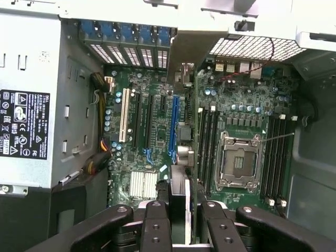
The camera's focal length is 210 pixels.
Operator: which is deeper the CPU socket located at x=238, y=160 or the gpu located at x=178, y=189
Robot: The CPU socket
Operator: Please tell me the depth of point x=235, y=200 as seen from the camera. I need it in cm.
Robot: Around 35 cm
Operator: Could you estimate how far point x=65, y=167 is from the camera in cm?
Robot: Around 23 cm
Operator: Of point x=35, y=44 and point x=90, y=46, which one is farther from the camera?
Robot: Point x=90, y=46
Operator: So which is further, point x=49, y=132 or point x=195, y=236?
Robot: Point x=49, y=132
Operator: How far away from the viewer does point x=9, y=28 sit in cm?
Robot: Around 19 cm
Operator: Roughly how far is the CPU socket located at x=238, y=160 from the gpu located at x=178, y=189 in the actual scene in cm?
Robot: Around 25 cm
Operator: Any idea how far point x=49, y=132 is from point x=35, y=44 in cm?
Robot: Around 8 cm
